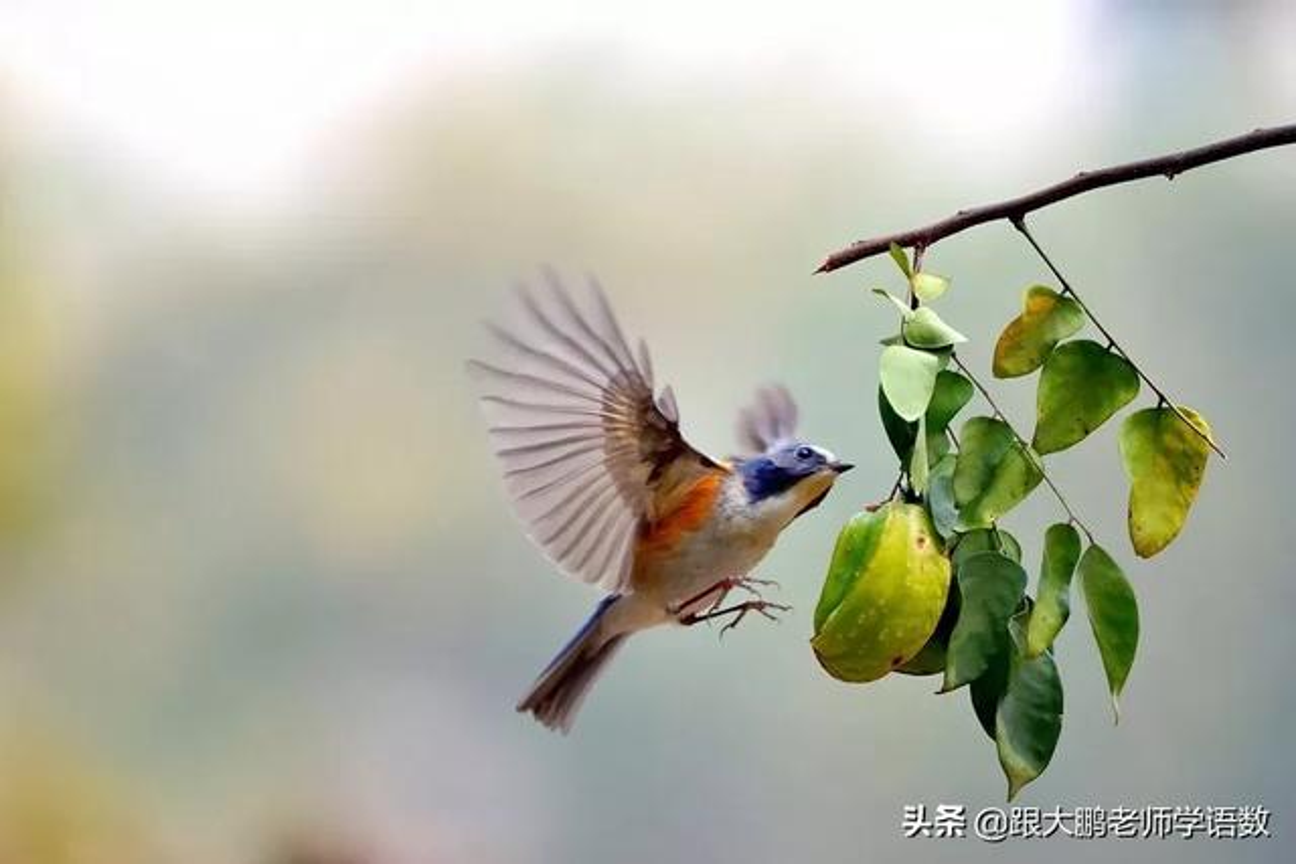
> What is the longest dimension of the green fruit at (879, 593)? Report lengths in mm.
Estimated 54 millimetres.
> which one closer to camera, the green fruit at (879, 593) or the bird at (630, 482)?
The green fruit is closest.
